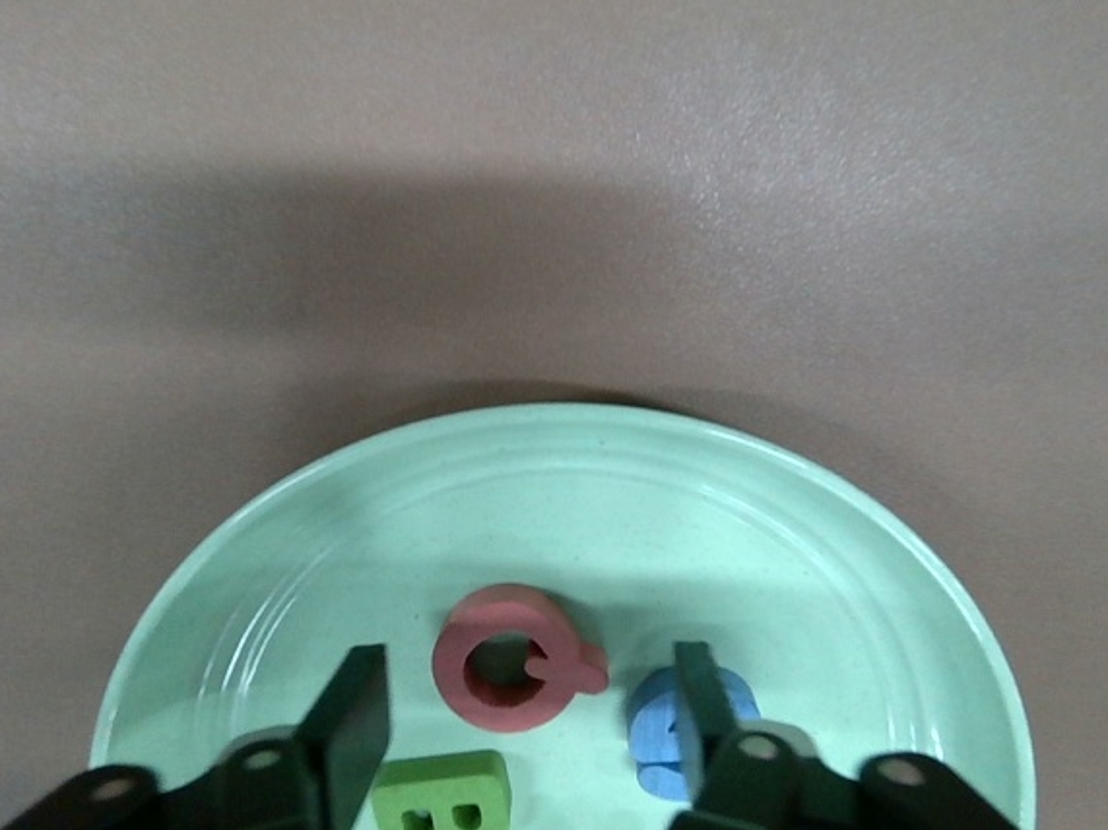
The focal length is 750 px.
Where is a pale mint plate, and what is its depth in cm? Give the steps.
Position in the image: (676, 526)
Edges: (124, 654), (980, 613)
Span in the image = √((980 - 124)² + (654 - 613)²) = 857 px
Real span ≈ 16.6 cm
Distance = focal length × real span / span in the image = 750 × 16.6 / 857 = 14.5 cm
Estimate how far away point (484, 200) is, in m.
0.151
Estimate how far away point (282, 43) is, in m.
0.144
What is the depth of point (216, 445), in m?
0.162
